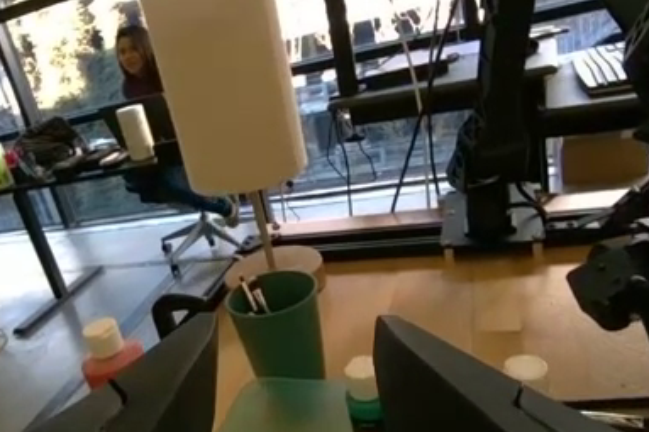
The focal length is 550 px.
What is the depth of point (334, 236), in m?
0.860
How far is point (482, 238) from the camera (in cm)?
72.0
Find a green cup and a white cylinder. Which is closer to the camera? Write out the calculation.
Green cup: at (282, 332), depth ≈ 47.4 cm
White cylinder: at (134, 127), depth ≈ 225.5 cm
Compare the depths: 47.4 < 225.5
Closer: green cup
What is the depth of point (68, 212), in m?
4.155
